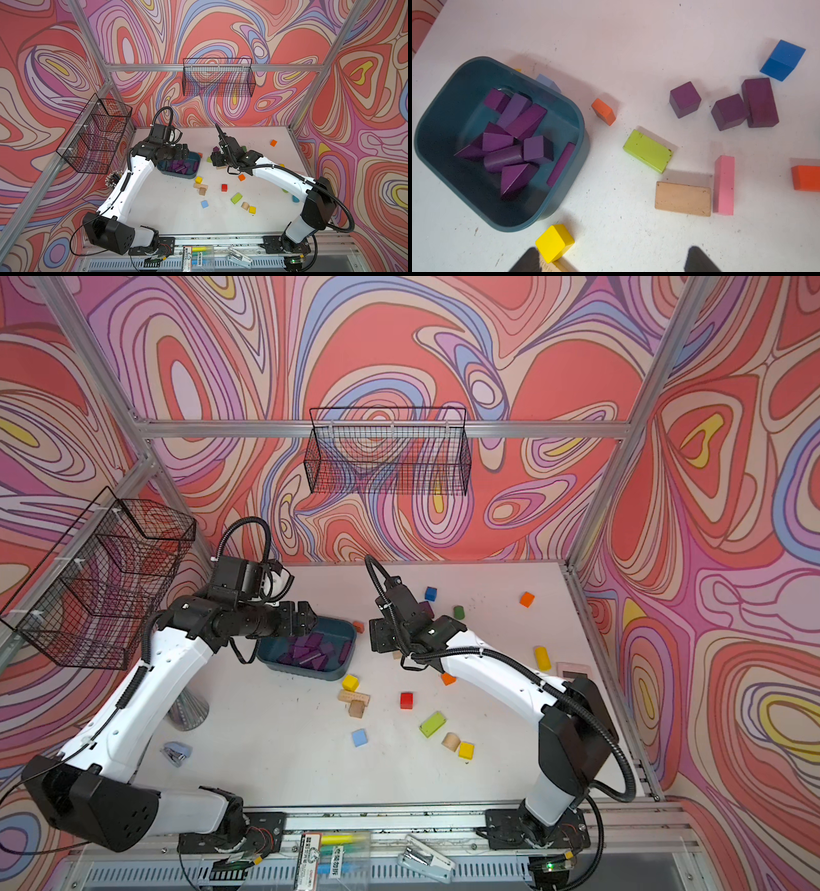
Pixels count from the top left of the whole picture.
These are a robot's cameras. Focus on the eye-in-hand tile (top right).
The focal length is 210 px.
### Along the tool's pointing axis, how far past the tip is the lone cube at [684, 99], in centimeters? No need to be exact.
21

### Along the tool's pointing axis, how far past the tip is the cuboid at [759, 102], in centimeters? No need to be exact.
20

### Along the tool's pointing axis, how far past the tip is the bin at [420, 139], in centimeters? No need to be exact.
21

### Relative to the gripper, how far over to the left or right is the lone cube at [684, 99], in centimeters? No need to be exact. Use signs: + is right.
9

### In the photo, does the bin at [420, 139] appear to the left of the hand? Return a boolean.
true

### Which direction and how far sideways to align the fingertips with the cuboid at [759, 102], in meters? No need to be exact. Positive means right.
0.19

